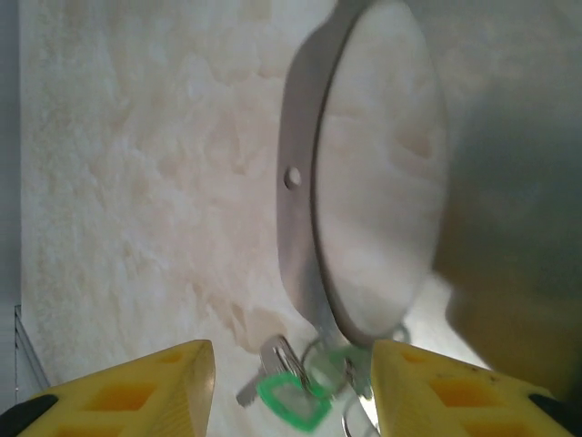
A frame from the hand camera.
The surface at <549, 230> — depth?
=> 89 millimeters
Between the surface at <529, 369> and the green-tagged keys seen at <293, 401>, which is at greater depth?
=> The green-tagged keys seen at <293, 401>
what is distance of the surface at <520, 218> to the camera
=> 93 millimeters
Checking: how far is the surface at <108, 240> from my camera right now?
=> 290 millimeters
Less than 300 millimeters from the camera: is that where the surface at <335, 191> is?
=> Yes
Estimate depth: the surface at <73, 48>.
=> 322 millimeters
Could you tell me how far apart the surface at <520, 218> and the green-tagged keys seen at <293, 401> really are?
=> 114 millimeters
